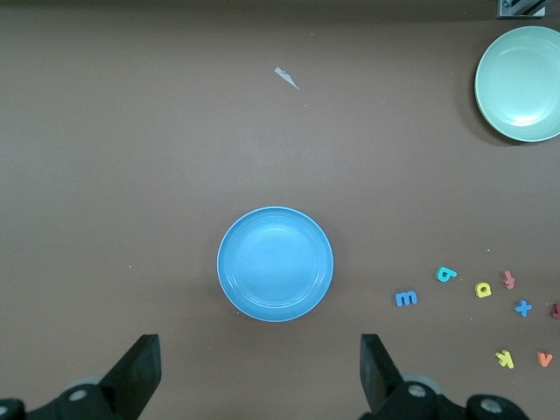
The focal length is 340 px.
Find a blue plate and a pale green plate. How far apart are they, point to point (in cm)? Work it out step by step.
Blue plate: pixel (276, 263), depth ≈ 59.6 cm
Pale green plate: pixel (522, 83), depth ≈ 60.0 cm
Gap in the image plane ≈ 54.4 cm
Depth gap = 60.0 - 59.6 = 0.4 cm
Total distance = √(gap in the image plane² + depth gap²) = √(54.4² + 0.4²) = 54.4 cm
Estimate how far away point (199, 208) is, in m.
0.594
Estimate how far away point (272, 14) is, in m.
0.586
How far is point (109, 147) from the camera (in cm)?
58.5
